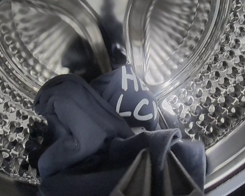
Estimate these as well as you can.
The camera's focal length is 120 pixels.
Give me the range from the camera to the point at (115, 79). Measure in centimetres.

18.1 cm or so.

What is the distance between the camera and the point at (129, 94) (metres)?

0.186 m, roughly.

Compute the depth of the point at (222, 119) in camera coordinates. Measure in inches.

Around 6.9 in.

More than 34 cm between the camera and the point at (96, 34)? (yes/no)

no

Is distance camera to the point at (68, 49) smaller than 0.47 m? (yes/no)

yes

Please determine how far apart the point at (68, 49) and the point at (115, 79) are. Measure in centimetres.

Roughly 11.2 cm in a straight line.

